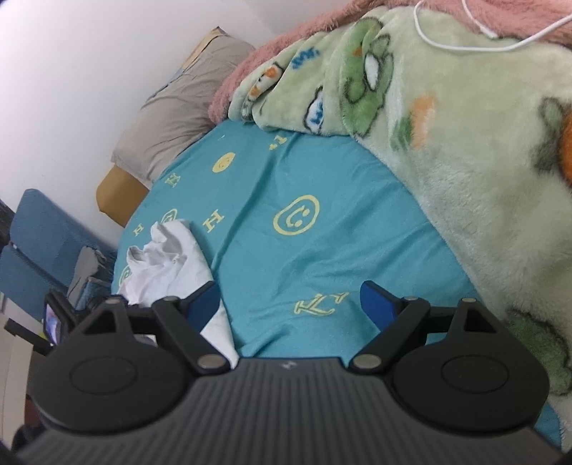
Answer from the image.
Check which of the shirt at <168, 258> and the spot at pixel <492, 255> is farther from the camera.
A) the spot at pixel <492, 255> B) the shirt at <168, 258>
B)

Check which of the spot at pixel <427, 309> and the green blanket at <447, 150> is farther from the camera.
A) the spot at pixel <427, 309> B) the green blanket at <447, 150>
B)

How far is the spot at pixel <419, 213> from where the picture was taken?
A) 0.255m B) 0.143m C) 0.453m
A)

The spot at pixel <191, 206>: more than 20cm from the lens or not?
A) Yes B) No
A)

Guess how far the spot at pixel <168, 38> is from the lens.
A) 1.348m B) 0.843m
B)

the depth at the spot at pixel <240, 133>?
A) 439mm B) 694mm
B)

